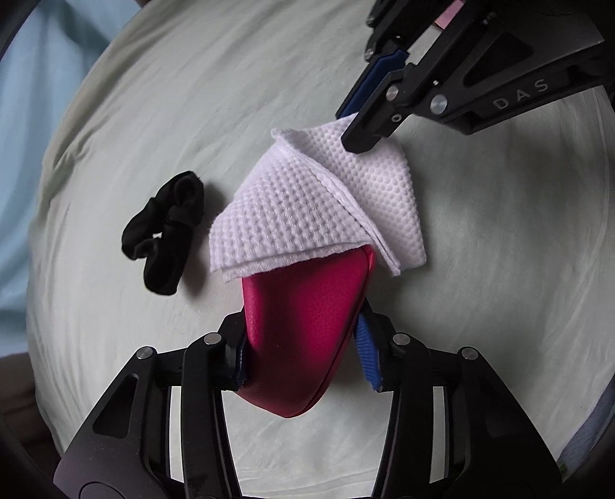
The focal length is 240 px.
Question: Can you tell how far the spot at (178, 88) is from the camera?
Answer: I'd estimate 7.1 inches.

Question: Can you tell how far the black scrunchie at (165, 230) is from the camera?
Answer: I'd estimate 5.4 inches.

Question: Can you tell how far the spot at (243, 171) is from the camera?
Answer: I'd estimate 6.2 inches.

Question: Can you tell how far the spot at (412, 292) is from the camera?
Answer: I'd estimate 5.2 inches.

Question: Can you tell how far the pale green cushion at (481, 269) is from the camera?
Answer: I'd estimate 5.0 inches.

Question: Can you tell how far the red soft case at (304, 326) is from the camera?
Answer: I'd estimate 3.6 inches.

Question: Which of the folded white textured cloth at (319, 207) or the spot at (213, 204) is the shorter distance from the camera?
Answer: The folded white textured cloth at (319, 207) is in front.

